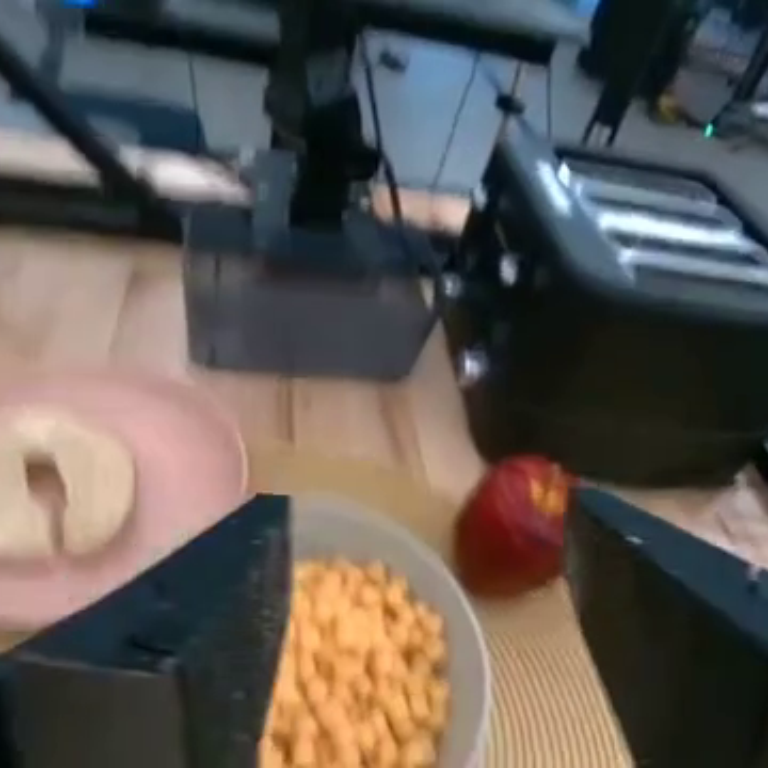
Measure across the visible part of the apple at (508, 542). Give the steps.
Physical size ≈ 8.3 cm
Edges: (502, 596), (519, 456)
Size in the image = √((519 - 502)² + (596 - 456)²) = 141 px
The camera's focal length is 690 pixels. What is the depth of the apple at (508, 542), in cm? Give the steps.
Depth = focal length × physical size / size in the image = 690 × 8.3 / 141 = 40.6 cm
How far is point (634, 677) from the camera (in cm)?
8.4
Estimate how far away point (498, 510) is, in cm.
37.9
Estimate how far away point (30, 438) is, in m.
0.40
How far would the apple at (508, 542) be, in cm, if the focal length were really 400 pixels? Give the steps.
Depth = focal length × physical size / size in the image = 400 × 8.3 / 141 = 23.5 cm
